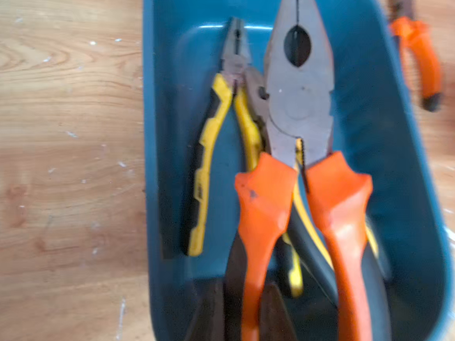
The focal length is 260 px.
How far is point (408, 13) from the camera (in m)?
0.267
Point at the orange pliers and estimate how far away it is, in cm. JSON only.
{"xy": [410, 31], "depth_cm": 25.8}
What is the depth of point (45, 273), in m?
0.160
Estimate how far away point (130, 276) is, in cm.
16.9
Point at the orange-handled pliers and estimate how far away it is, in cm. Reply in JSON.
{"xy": [293, 107], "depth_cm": 9.9}
